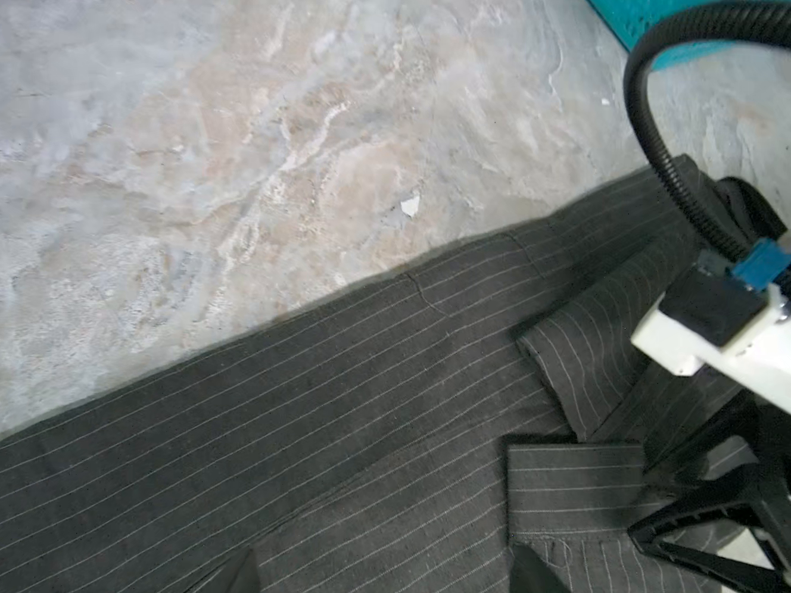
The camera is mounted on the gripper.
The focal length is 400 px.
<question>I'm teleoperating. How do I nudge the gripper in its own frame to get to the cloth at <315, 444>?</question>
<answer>Go 4.2 cm left, 8.5 cm down and 13.6 cm forward.</answer>
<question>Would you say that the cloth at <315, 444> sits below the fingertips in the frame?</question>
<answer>No.</answer>
